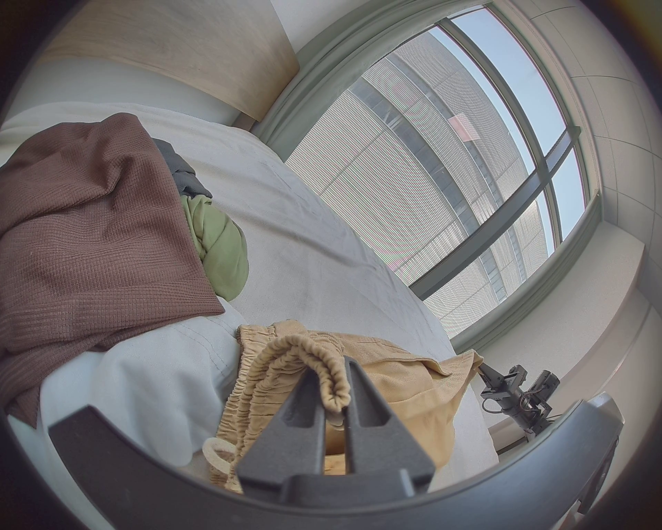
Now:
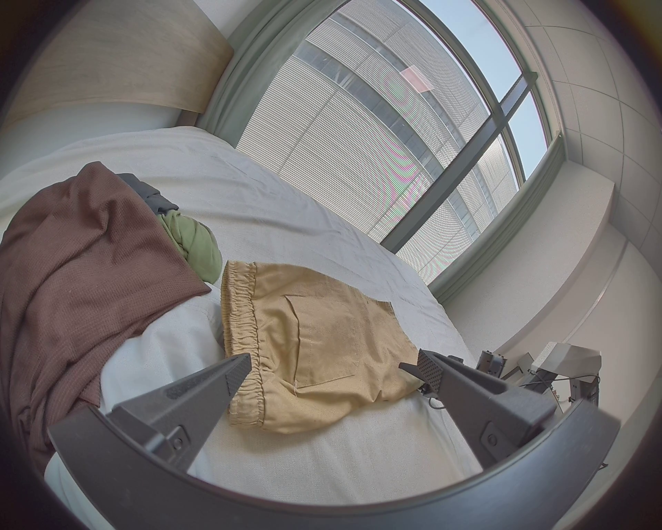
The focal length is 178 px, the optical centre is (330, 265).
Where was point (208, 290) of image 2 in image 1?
[220, 311]
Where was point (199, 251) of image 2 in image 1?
[222, 254]
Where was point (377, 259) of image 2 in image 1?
[408, 304]
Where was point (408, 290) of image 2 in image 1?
[434, 343]
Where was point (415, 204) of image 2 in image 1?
[447, 256]
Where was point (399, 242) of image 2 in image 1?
[427, 291]
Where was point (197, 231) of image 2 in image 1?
[226, 229]
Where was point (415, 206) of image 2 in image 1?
[447, 258]
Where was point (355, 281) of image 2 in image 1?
[388, 327]
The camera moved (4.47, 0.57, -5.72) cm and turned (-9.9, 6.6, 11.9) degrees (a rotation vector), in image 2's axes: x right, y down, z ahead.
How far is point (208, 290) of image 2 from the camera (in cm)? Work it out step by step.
Match in image 1: (220, 311)
Lens distortion: too large to triangulate
Depth ≈ 18.2 cm
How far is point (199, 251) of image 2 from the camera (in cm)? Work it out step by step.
Match in image 1: (222, 254)
Lens distortion: too large to triangulate
Depth ≈ 19.8 cm
